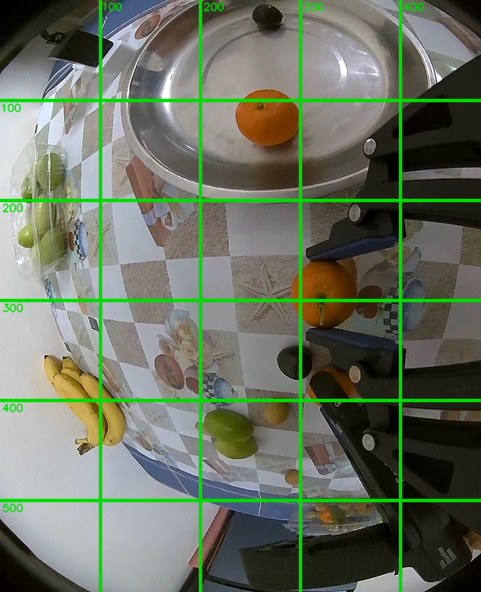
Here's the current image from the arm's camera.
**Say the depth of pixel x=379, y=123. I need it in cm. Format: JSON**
{"estimate_cm": 10.4}

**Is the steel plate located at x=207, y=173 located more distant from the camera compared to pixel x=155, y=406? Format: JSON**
{"estimate": false}

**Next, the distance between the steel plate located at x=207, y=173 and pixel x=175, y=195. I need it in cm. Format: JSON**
{"estimate_cm": 4.7}

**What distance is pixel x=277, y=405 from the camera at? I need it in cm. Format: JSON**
{"estimate_cm": 20.3}

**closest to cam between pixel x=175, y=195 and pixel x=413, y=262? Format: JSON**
{"estimate": "pixel x=413, y=262"}

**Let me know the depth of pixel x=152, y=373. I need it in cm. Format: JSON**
{"estimate_cm": 25.5}

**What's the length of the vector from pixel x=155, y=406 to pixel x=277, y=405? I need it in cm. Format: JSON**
{"estimate_cm": 19.6}

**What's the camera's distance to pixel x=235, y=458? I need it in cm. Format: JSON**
{"estimate_cm": 23.3}

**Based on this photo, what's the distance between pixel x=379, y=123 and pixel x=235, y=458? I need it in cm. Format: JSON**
{"estimate_cm": 36.5}

